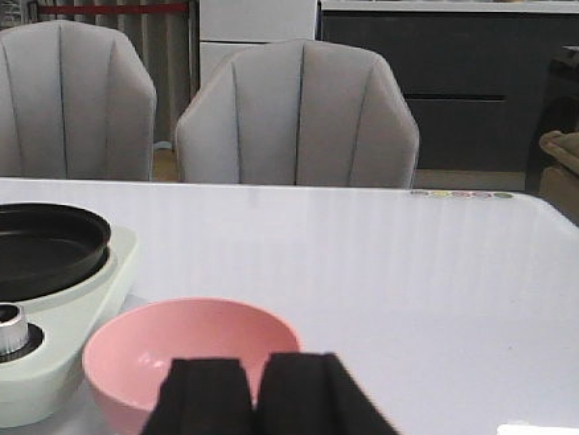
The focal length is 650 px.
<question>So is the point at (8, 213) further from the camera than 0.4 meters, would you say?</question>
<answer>yes</answer>
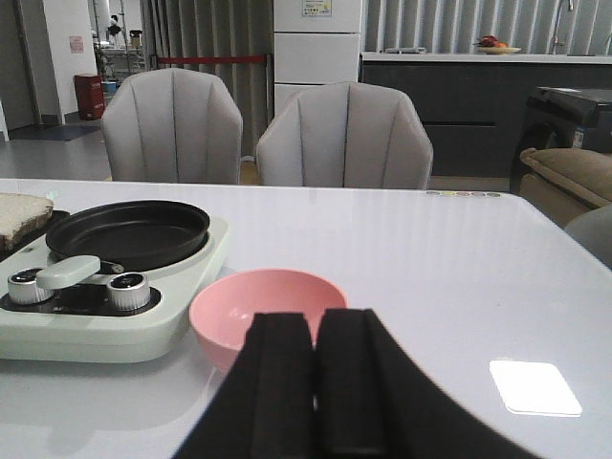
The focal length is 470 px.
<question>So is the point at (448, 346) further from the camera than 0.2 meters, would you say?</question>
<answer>yes</answer>
